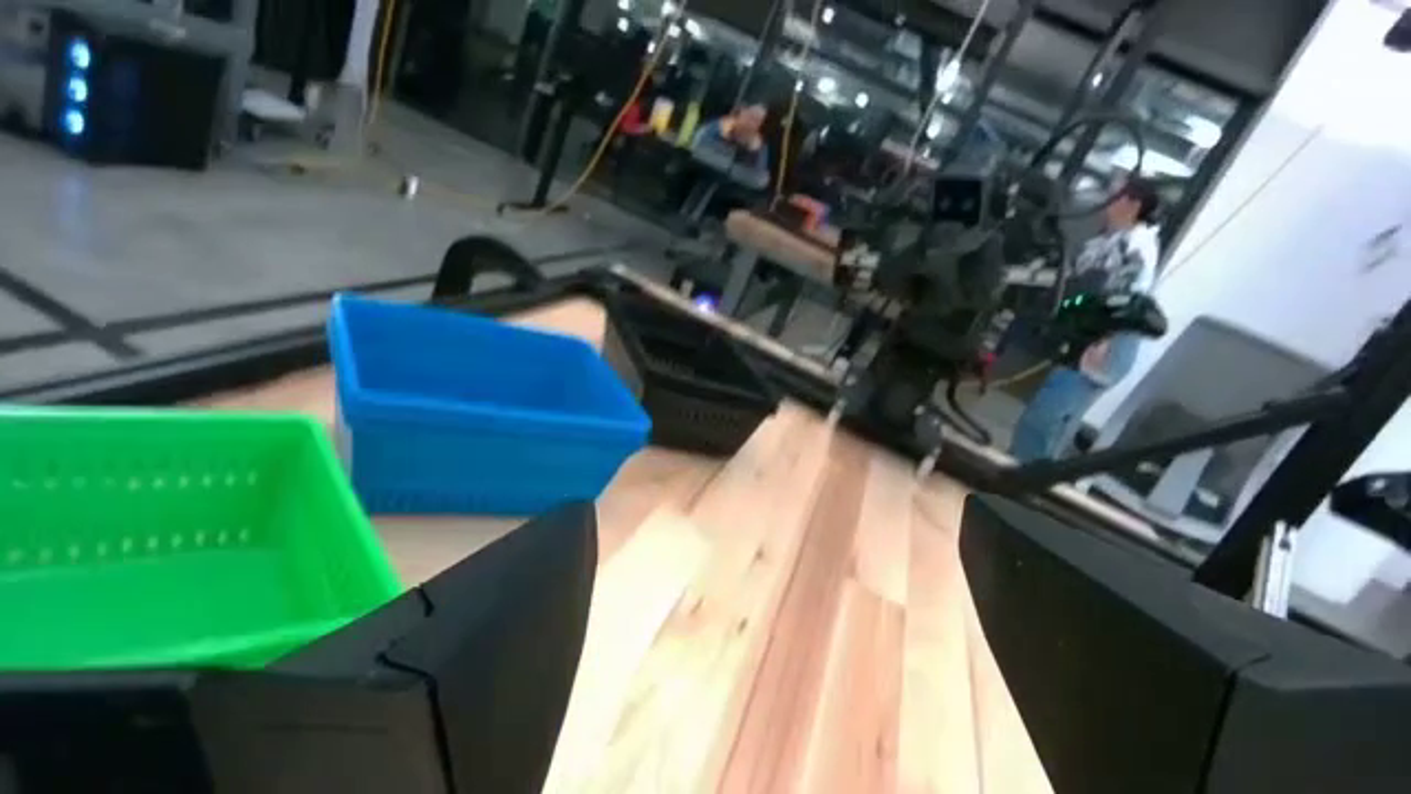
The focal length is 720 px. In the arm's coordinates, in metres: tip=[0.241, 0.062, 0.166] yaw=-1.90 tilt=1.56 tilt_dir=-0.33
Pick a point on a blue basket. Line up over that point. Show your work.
Blue basket: pixel (492, 417)
Going straight down, the gripper lands: below the picture
Error right in the picture ≈ -0.080 m
Error up in the picture ≈ 0.219 m
Picture right, in the arm's axes = (cos(yaw), sin(yaw)) = (cos(-1.90), sin(-1.90)) = (-0.323, -0.946)
Picture up, in the arm's axes = (-sin(yaw), cos(yaw)) = (0.946, -0.323)
Move = error right * picture right + error up * picture up = -0.080 * (-0.323, -0.946) + 0.219 * (0.946, -0.323) = (0.233, 0.005) m
New position = tip + move = (0.241, 0.062) + (0.233, 0.005) = (0.474, 0.067) m
Distance to move = sqrt(0.233^2 + 0.005^2) = 0.233 m
Lined up to begin with (within 0.02 m)? 0.233 >= 0.02, so no
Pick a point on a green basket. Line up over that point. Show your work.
Green basket: pixel (192, 554)
Going straight down, the gripper lands: below the picture
Error right in the picture ≈ -0.166 m
Error up in the picture ≈ 0.151 m
Picture right, in the arm's axes = (cos(yaw), sin(yaw)) = (cos(-1.90), sin(-1.90)) = (-0.323, -0.946)
Picture up, in the arm's axes = (-sin(yaw), cos(yaw)) = (0.946, -0.323)
Move = error right * picture right + error up * picture up = -0.166 * (-0.323, -0.946) + 0.151 * (0.946, -0.323) = (0.196, 0.108) m
New position = tip + move = (0.241, 0.062) + (0.196, 0.108) = (0.437, 0.170) m
Distance to move = sqrt(0.196^2 + 0.108^2) = 0.224 m
Lined up to begin with (within 0.02 m)? 0.224 >= 0.02, so no
